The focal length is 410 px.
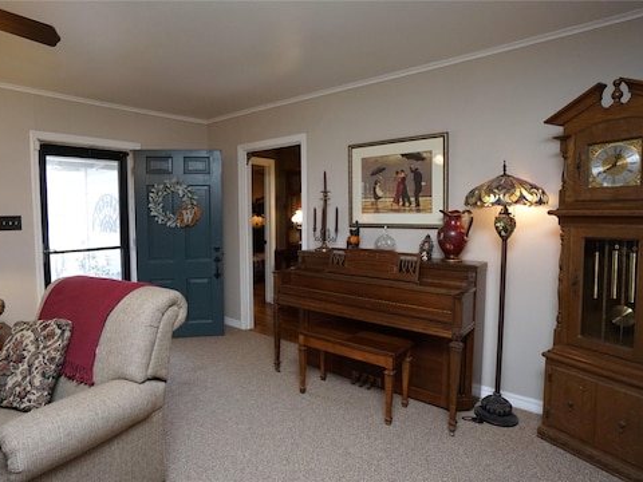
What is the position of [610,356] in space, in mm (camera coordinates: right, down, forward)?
(1494, 606, 2313)

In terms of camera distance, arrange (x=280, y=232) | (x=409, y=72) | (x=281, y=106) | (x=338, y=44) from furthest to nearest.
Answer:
(x=280, y=232) > (x=281, y=106) > (x=409, y=72) > (x=338, y=44)

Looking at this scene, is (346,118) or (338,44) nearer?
(338,44)

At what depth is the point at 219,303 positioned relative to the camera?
14.4ft

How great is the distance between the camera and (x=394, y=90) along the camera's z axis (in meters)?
3.36

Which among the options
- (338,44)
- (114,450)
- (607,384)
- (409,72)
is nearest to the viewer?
(114,450)

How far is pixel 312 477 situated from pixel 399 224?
1969 mm

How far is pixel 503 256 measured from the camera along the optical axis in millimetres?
2700

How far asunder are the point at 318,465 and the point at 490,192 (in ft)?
6.17

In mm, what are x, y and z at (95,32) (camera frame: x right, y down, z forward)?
(-1367, -1262, 2362)

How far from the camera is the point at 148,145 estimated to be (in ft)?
14.0

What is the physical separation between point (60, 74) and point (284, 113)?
1952 millimetres

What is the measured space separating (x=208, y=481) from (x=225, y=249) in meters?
2.97

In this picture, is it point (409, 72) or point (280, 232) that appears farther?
point (280, 232)

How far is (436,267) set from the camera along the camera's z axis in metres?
2.84

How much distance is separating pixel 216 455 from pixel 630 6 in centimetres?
331

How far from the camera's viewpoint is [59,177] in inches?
145

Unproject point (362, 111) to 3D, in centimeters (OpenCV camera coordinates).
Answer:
(33, -109, 353)

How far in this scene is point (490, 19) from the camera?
2.47m

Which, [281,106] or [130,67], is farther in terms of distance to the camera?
[281,106]

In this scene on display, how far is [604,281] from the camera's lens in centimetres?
238

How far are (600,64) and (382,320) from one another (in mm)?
1987

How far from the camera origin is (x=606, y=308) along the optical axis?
7.79ft
